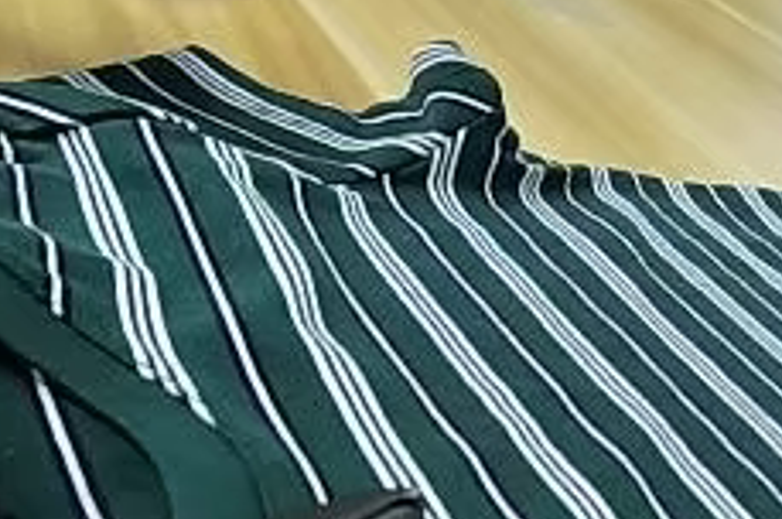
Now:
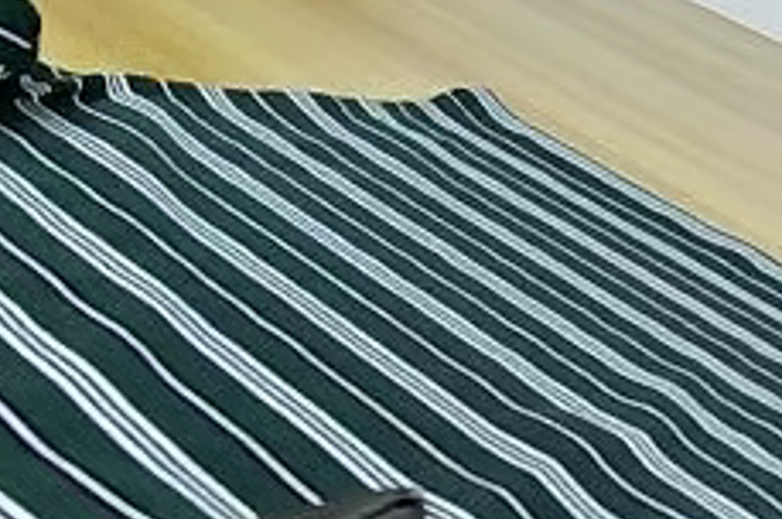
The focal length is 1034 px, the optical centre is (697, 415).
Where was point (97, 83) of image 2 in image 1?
[583, 175]
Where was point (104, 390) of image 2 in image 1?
out of view
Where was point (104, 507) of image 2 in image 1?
out of view
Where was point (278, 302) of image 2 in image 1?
[747, 429]
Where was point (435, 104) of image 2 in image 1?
out of view
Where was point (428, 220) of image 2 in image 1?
out of view
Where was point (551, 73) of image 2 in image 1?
out of view
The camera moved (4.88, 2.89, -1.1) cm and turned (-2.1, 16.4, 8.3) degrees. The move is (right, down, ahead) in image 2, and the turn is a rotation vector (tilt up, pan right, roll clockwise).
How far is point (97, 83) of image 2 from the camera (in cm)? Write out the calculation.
In image 1: (583, 175)
Lens distortion: small
Without the rotation = (583, 175) rotated by (2.1, -16.4, -8.3) degrees = (222, 156)
Parallax in x = 222 - 97 = 125 px
Pixels from centre = 222 - 697 = -475 px
Depth = (focal length · move right - pixels from centre · move ahead) / parallax = (1034 · 4.88 - (-475) · (-1.1)) / 125 = (5045.92 - 522.5) / 125 = 4523.42 / 125 = 36.2 cm
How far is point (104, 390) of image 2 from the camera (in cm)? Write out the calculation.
In image 1: out of view, so can't triangulate
Depth by eye ≈ 22.9 cm
